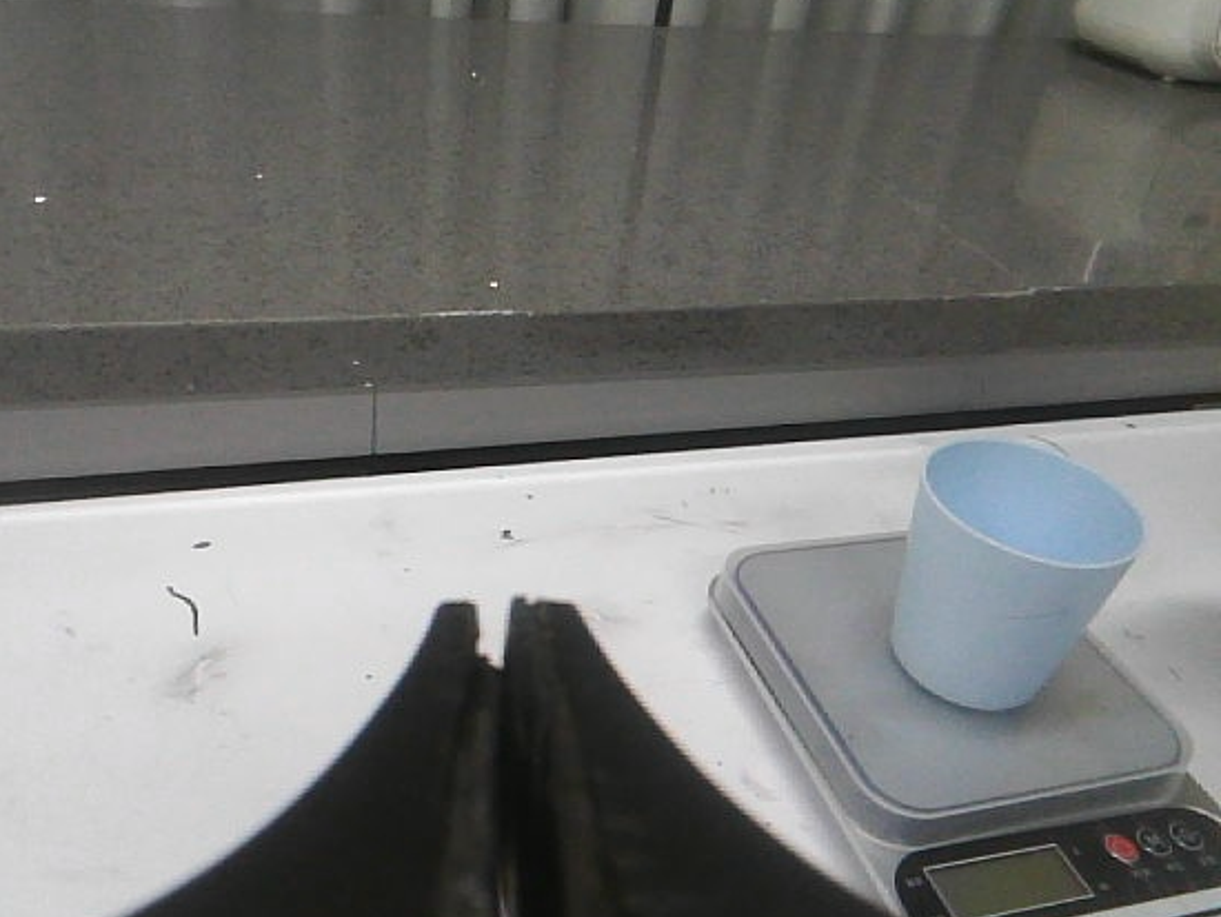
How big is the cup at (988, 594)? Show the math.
True span ≈ 10.1 cm
Edges: (939, 693), (1058, 454)
Span in the image = √((1058 - 939)² + (693 - 454)²) = 267 px
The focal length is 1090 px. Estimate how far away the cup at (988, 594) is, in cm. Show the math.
Depth = focal length × true span / span in the image = 1090 × 10.1 / 267 = 41.2 cm
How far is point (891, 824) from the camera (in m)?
0.38
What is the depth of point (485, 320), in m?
0.54
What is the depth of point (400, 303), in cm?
53.9
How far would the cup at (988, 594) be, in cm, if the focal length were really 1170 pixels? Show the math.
Depth = focal length × true span / span in the image = 1170 × 10.1 / 267 = 44.3 cm
